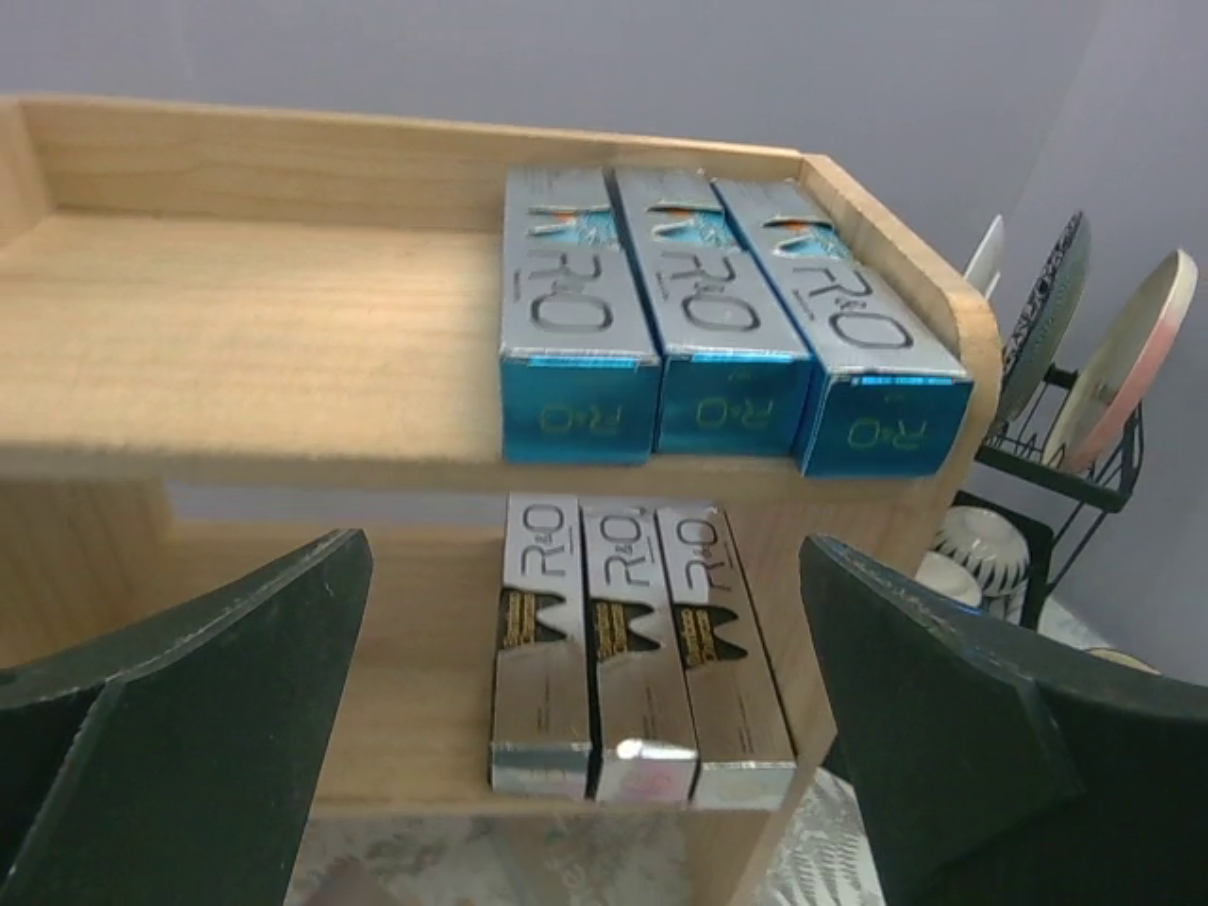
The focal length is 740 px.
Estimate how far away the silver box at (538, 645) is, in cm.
39.5
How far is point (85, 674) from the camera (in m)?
0.077
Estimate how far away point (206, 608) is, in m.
0.100
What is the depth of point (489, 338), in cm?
29.8
